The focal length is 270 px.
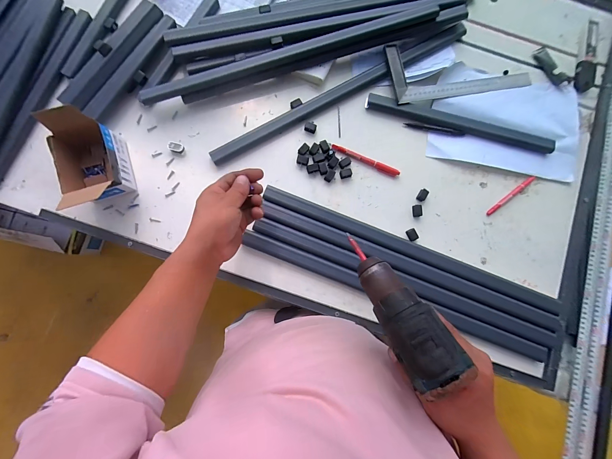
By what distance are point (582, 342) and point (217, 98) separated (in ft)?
2.856

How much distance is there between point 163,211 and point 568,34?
892 mm

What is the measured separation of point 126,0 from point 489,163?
0.780 metres

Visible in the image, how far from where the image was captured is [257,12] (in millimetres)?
510

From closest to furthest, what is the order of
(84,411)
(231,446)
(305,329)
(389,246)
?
(231,446)
(84,411)
(305,329)
(389,246)

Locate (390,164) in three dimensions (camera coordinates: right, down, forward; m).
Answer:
(0.165, -0.127, 0.528)

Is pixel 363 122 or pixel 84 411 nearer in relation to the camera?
pixel 84 411

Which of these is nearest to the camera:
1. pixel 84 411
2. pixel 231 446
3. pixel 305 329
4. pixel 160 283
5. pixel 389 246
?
pixel 231 446

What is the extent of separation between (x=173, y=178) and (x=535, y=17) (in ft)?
2.845

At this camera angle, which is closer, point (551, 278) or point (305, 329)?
point (305, 329)

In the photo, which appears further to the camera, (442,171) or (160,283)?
(442,171)

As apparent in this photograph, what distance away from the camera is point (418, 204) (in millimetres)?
511

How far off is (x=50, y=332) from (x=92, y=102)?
1.443 meters

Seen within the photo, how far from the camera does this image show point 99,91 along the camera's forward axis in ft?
1.668

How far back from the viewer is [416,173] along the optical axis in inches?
20.59

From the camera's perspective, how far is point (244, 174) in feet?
1.278

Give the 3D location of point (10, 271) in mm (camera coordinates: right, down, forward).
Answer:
(-1664, 234, 1527)

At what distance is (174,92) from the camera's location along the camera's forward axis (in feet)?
1.604

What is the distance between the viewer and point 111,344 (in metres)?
0.295

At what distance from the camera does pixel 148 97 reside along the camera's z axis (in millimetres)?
482

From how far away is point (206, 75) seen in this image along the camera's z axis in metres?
0.498

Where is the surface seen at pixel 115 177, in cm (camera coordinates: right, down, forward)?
(-31.7, -8.7, 45.1)

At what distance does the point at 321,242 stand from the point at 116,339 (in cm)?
32.7
